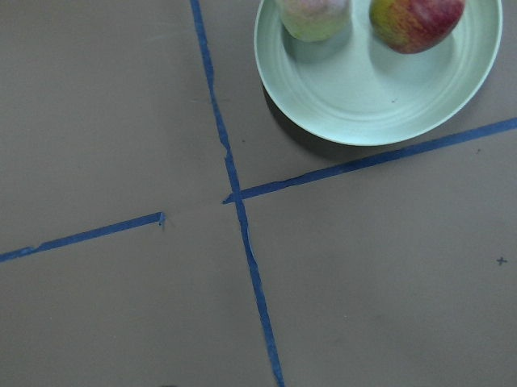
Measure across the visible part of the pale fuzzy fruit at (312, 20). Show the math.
True size ≈ 6.2 cm
Edges: (282, 20), (347, 20)
Apparent size = 347 - 282 = 65 px
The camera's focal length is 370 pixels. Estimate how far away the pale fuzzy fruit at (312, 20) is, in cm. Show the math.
Depth = focal length * true size / apparent size = 370 * 6.2 / 65 = 35.3 cm
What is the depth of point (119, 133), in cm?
44.5
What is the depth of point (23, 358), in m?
0.465
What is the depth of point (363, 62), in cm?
37.9
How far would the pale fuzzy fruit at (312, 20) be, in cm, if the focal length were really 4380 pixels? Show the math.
Depth = focal length * true size / apparent size = 4380 * 6.2 / 65 = 417.8 cm
